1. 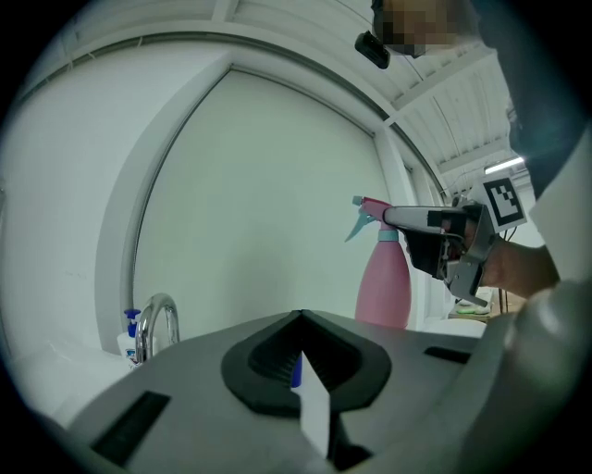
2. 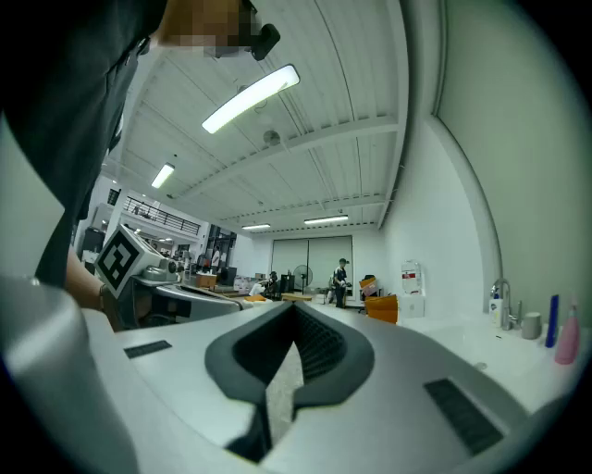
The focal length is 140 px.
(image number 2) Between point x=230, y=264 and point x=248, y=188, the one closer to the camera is point x=248, y=188.
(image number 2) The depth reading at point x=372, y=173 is 2197 millimeters.
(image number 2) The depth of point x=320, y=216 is 4102 millimeters.
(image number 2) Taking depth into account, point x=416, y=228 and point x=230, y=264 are 6770 millimeters apart.
